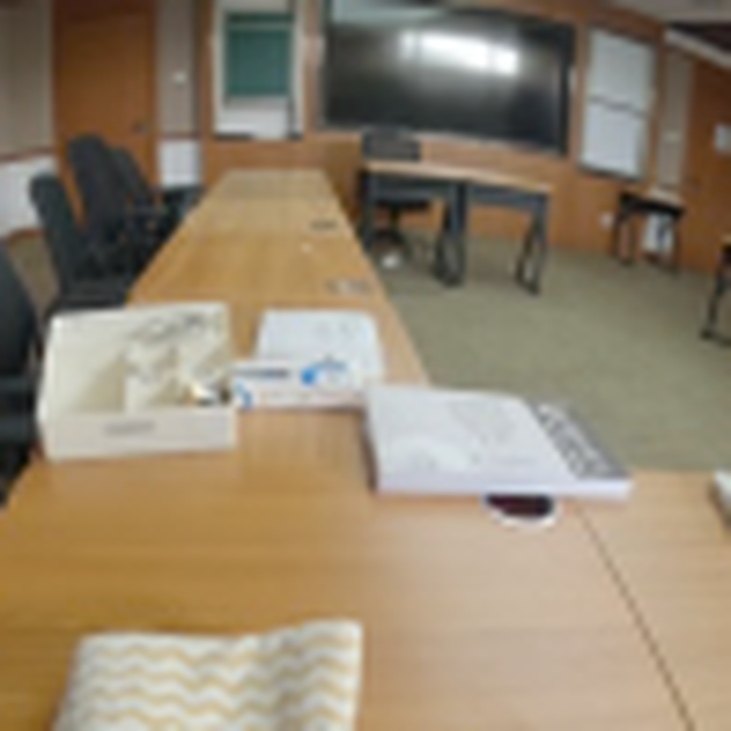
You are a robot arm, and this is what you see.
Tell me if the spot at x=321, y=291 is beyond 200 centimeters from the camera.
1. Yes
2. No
2
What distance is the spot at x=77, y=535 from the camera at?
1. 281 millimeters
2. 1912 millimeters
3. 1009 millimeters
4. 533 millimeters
4
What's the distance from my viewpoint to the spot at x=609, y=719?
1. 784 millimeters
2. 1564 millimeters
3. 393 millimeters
3
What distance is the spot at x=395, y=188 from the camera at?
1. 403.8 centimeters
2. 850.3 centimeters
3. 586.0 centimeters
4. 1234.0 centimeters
1
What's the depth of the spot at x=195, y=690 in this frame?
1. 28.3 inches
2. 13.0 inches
2
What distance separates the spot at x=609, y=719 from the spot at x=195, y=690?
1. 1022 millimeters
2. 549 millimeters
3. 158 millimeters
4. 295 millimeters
4
